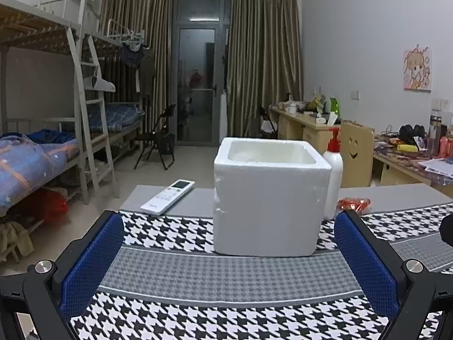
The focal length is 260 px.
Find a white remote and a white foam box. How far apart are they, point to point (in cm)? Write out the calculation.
White remote: at (165, 199), depth ≈ 54.1 cm
White foam box: at (271, 186), depth ≈ 35.5 cm
Gap across the image ≈ 21.1 cm
Depth gap = 54.1 − 35.5 = 18.6 cm
Distance = √(gap across the image² + depth gap²) = √(21.1² + 18.6²) = 28.1 cm
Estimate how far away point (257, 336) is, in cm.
22.4
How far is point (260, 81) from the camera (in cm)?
387.7
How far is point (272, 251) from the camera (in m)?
0.378
